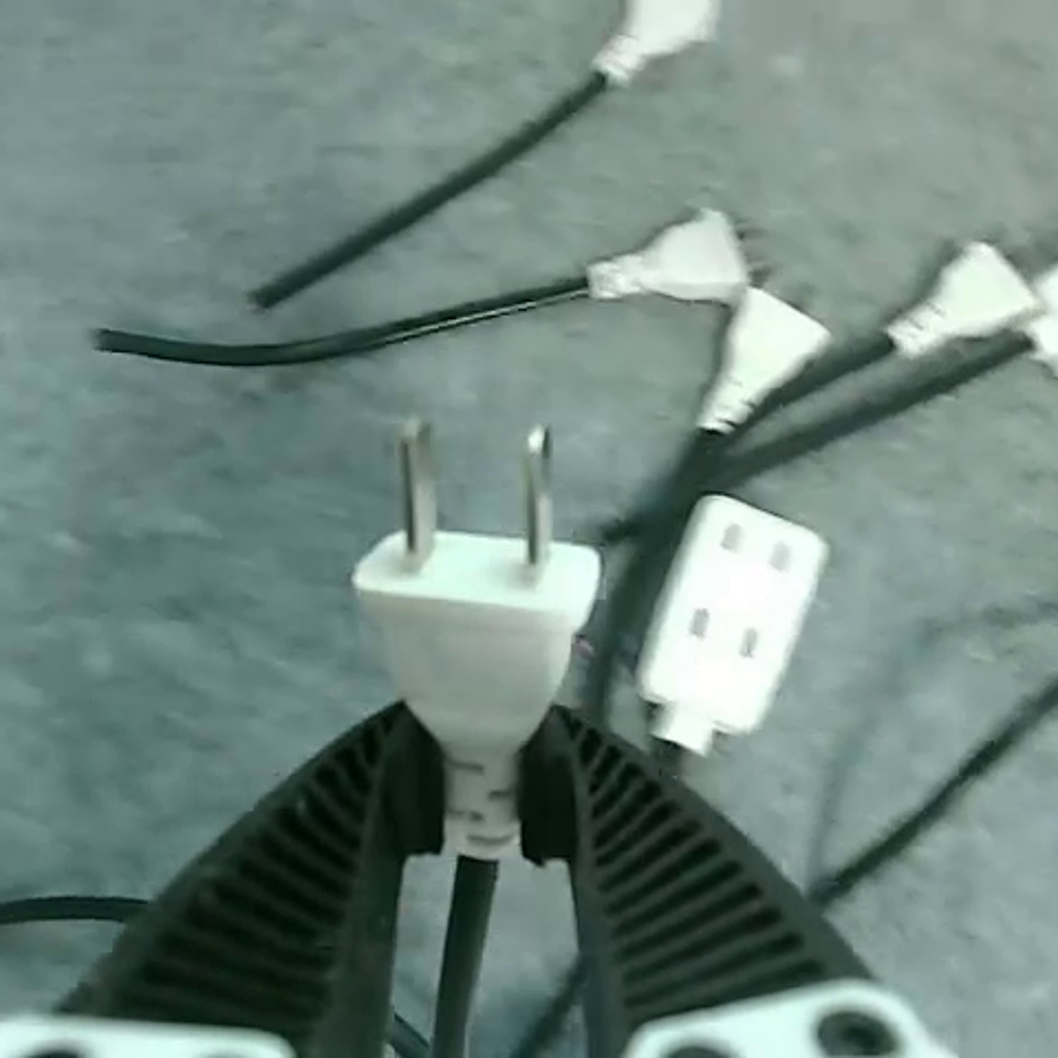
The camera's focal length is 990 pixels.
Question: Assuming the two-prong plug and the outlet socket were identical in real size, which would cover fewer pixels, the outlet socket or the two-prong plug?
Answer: The outlet socket.

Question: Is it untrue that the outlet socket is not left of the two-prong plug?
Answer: No.

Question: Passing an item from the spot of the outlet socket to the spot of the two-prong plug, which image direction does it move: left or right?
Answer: Left.

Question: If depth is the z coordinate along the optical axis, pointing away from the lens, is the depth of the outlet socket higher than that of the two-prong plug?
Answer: Yes.

